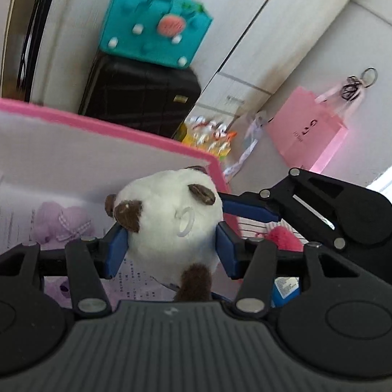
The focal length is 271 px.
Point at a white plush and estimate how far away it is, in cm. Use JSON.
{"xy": [168, 226], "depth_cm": 13.4}
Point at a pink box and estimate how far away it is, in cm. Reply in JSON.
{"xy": [92, 122], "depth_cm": 19.7}
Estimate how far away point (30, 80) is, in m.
0.94
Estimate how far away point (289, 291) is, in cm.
31.4
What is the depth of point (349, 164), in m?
0.81
